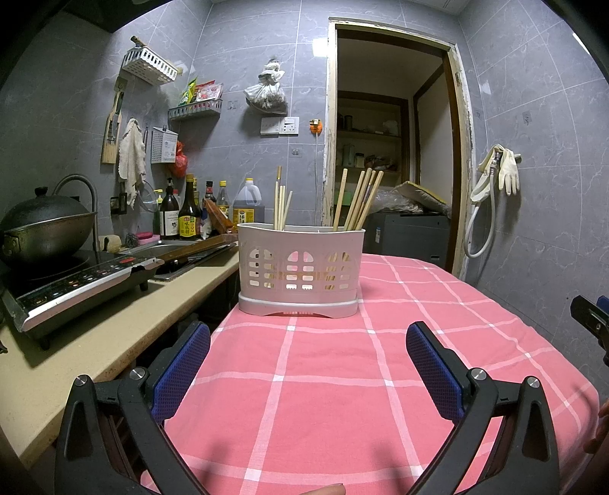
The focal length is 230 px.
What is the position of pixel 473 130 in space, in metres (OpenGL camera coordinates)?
(0.864, 0.653, -0.840)

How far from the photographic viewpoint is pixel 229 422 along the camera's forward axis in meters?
0.142

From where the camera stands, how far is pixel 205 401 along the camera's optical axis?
0.160m

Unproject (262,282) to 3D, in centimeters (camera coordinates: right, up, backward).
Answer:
(-6.2, -3.6, -32.8)

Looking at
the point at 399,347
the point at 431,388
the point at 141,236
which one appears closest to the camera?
the point at 431,388

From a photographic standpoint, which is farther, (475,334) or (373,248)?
(373,248)

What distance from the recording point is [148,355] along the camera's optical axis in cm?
25.1

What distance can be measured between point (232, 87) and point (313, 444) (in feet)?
4.216

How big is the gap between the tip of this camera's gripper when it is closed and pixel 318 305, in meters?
0.206

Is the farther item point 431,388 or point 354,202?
point 354,202

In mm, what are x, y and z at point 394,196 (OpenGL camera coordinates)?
(584, 399, -1421)

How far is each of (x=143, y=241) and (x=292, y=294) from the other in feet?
2.509

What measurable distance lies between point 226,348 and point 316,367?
4.33 inches

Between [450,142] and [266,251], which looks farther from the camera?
[450,142]

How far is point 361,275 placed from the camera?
0.507 meters

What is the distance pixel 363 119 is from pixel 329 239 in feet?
7.532

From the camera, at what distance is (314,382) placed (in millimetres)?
196

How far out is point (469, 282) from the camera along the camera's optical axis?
100.7 centimetres

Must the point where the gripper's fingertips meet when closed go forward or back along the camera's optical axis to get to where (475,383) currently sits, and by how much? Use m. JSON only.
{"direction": "back", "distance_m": 0.074}

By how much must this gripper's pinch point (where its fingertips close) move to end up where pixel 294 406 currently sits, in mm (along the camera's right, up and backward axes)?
(-9, -89, -35)

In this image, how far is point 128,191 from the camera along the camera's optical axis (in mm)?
653

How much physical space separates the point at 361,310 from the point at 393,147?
224.7 centimetres

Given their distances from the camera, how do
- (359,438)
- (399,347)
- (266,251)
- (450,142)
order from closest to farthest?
1. (359,438)
2. (399,347)
3. (266,251)
4. (450,142)

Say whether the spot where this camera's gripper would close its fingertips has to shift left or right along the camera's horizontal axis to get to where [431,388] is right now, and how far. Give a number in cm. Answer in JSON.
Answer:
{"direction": "right", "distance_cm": 5.3}

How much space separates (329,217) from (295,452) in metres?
0.964

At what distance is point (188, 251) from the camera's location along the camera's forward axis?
507 mm

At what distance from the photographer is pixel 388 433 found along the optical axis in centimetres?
13.5
